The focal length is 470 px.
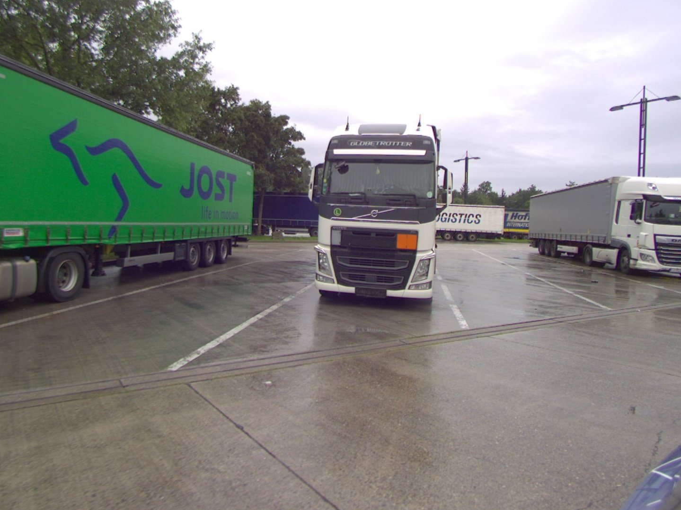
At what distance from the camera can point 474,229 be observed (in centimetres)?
5289

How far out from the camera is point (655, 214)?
2026 centimetres

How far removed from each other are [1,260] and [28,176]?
55.1 inches

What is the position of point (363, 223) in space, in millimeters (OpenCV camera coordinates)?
(437, -610, 9455)

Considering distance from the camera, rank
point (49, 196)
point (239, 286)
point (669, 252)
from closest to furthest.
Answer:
point (49, 196), point (239, 286), point (669, 252)

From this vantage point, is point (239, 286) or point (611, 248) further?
point (611, 248)

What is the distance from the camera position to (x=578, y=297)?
12513 mm

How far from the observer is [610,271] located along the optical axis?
20.7 meters

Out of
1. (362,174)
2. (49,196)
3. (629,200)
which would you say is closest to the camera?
(49,196)

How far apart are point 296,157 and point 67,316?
30.6 m

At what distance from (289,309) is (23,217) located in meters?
4.84

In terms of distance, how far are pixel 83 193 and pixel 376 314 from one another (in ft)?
20.1

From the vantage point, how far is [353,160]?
983cm

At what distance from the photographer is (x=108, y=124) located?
30.9ft

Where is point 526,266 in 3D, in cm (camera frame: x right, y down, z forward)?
(771, 46, 2070)

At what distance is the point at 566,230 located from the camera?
28063 millimetres

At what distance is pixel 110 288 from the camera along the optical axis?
995 cm

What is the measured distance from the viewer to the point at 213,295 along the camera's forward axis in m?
9.99

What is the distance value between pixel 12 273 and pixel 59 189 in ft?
5.70

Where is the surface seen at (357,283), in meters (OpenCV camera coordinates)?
(0.31, 0.56, 9.52)

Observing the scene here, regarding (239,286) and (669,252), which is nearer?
(239,286)

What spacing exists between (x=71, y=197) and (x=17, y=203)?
1.32 m

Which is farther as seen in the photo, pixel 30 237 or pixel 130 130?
pixel 130 130
